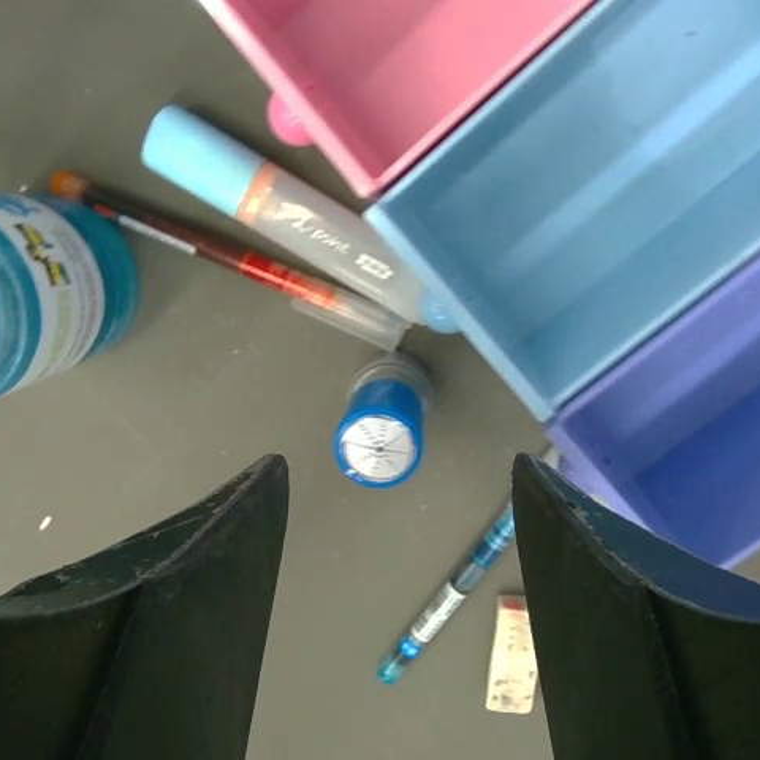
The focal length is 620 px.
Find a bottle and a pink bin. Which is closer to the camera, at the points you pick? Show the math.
Bottle: at (22, 284), depth ~ 17.7 cm
Pink bin: at (377, 78), depth ~ 21.8 cm
Comparison: 17.7 < 21.8
Closer to the camera: bottle
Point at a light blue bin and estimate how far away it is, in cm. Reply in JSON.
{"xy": [676, 130], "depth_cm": 21.8}
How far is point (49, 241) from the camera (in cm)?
19.3
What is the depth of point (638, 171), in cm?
22.2
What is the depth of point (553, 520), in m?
0.109
